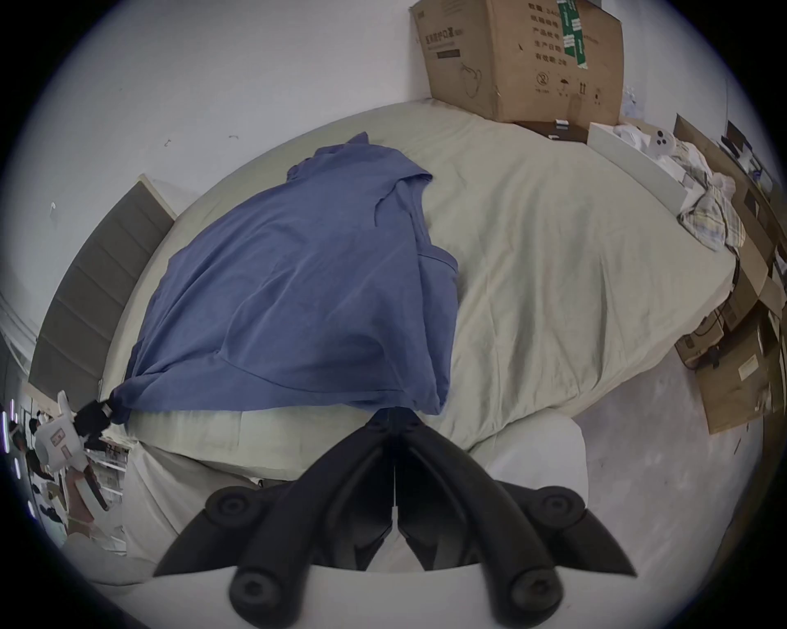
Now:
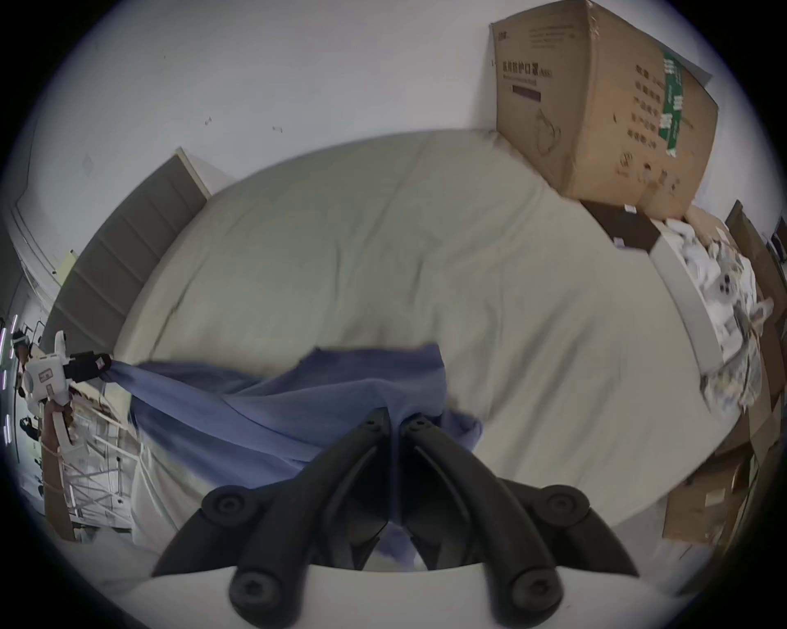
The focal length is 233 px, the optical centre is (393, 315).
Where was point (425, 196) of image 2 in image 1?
[375, 141]
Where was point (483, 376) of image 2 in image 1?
[456, 215]
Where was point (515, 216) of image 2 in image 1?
[455, 135]
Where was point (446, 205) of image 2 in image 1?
[394, 141]
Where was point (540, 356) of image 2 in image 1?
[504, 196]
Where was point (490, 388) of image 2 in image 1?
[467, 220]
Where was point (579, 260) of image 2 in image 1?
[519, 148]
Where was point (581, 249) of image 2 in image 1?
[519, 142]
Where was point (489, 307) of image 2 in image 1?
[446, 179]
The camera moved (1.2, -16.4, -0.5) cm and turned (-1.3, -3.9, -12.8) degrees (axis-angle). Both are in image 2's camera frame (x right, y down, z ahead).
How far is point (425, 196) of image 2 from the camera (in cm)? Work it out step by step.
In image 1: (375, 141)
Lens distortion: too large to triangulate
Depth ≈ 43.5 cm
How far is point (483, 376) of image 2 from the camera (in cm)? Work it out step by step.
In image 1: (456, 215)
Lens distortion: too large to triangulate
Depth ≈ 23.6 cm
